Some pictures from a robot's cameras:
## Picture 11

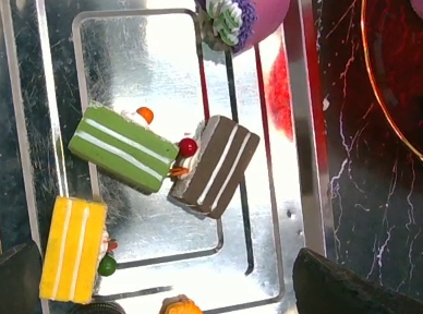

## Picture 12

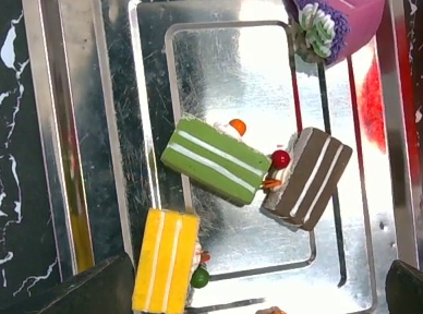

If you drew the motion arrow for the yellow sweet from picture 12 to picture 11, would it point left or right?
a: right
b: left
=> b
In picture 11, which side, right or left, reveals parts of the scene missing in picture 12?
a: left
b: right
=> b
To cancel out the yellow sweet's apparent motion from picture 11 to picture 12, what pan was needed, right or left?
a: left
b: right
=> b
